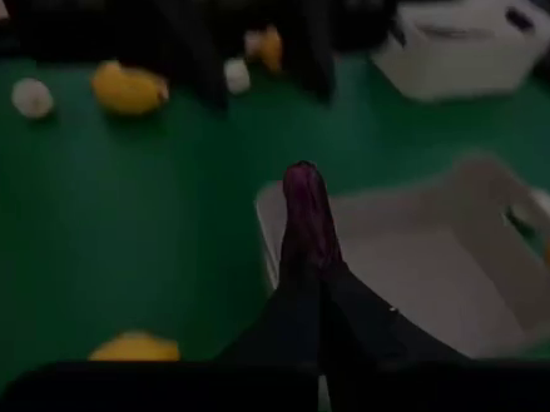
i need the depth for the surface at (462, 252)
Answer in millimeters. 339 mm, roughly.
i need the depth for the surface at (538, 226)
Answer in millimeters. 276 mm, roughly.
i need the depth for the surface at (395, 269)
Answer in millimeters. 322 mm, roughly.
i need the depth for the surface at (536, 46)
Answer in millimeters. 473 mm, roughly.
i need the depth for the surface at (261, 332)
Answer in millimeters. 66 mm, roughly.
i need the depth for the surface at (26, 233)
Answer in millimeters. 322 mm, roughly.
